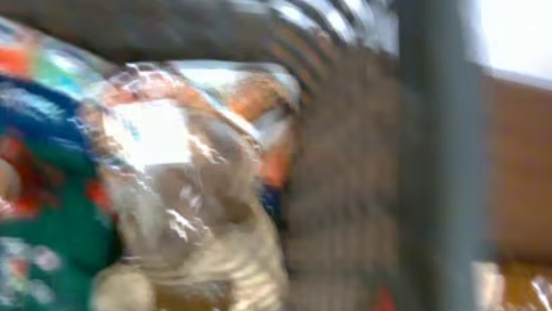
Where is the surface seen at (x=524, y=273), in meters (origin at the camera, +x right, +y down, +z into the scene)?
(0.241, 0.116, 0.446)

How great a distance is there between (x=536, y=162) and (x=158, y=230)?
40.7cm

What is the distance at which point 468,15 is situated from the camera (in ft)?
0.63

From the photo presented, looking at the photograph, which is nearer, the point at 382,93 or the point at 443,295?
the point at 443,295

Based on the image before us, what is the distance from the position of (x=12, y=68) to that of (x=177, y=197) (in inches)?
5.95

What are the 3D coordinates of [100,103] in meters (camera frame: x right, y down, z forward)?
(-0.125, -0.038, 0.298)

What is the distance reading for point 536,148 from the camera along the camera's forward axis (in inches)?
19.66

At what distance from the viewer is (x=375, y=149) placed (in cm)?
22.9

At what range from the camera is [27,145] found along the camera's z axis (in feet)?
1.00

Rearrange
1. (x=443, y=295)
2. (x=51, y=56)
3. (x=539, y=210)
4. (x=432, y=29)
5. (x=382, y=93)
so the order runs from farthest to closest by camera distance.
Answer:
(x=539, y=210)
(x=51, y=56)
(x=382, y=93)
(x=432, y=29)
(x=443, y=295)

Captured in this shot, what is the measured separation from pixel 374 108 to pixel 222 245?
0.17 m

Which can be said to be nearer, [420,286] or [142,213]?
[420,286]

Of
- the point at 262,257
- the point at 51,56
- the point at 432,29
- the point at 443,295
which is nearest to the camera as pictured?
the point at 443,295

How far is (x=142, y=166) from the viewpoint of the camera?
12.23 inches

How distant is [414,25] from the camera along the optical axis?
0.673 ft

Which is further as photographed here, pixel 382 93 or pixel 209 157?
pixel 209 157

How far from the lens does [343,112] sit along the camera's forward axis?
0.27 meters

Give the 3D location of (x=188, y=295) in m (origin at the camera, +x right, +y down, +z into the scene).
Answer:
(-0.071, 0.114, 0.338)

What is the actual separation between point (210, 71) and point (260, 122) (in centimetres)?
5.8

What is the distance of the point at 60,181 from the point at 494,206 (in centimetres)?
42.4

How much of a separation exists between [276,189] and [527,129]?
305mm

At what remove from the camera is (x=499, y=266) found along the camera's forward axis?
447mm

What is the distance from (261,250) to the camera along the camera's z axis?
34.6 centimetres
